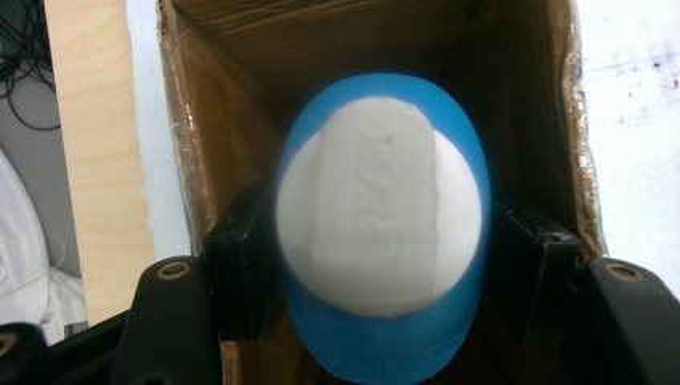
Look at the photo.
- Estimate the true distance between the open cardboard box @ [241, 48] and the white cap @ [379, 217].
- I get 8.4 centimetres.
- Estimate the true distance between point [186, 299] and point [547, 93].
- I get 9.4 centimetres.
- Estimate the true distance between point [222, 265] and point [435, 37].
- I get 10.1 centimetres.
